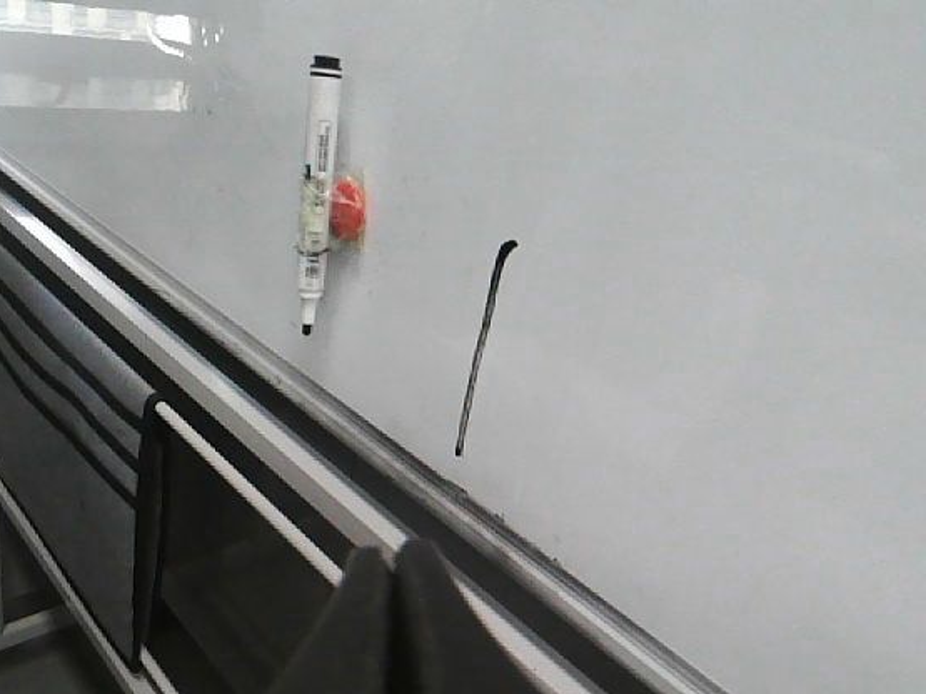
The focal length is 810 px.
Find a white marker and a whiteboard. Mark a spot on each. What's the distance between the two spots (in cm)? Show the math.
White marker: pixel (319, 157), depth: about 39.6 cm
Whiteboard: pixel (698, 426), depth: about 29.2 cm
Gap in the image plane: about 19.1 cm
Depth gap = 39.6 - 29.2 = 10.4 cm
Total distance = sqrt(gap in the image plane^2 + depth gap^2) = sqrt(19.1^2 + 10.4^2) = 21.7 cm
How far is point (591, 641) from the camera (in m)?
0.344
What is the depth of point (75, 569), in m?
0.843
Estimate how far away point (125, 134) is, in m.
0.597
